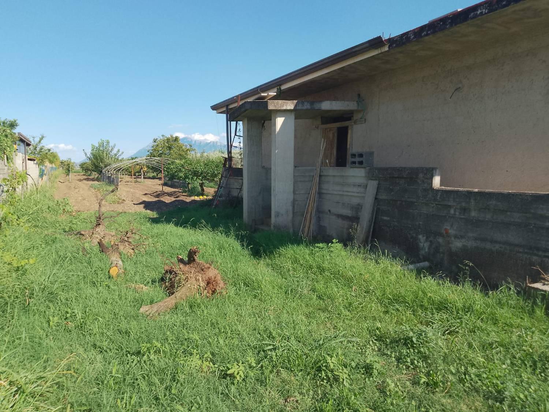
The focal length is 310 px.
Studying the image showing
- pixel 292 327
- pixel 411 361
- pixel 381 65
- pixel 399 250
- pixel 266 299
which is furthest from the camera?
pixel 381 65

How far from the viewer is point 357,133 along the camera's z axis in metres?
7.97

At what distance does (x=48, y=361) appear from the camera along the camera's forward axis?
2.80m

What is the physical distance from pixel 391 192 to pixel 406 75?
2820 millimetres

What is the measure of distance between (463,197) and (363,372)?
3139mm

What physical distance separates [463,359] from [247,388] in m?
1.97

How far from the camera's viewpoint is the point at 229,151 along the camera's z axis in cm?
1178

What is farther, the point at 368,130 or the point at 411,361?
the point at 368,130

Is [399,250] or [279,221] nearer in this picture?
[399,250]

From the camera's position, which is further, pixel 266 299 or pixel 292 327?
pixel 266 299

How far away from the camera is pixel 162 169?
18.7 meters

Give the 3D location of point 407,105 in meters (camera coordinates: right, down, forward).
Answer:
(2.89, -2.19, 6.74)

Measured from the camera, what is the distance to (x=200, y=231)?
7.57 meters

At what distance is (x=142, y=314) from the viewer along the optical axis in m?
3.81

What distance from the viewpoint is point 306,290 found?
448cm

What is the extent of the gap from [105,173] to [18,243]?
773 inches

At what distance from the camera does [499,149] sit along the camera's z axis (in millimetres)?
5398

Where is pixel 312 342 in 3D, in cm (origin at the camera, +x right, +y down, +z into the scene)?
(39, 142, 320)

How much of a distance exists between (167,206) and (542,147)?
39.3 ft

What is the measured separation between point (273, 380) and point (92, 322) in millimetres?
2274

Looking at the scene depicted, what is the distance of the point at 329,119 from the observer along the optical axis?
9008 mm

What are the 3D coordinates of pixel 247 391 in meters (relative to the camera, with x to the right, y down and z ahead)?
(-0.23, 1.59, 2.66)

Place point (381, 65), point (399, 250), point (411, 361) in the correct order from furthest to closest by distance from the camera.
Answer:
point (381, 65) > point (399, 250) > point (411, 361)
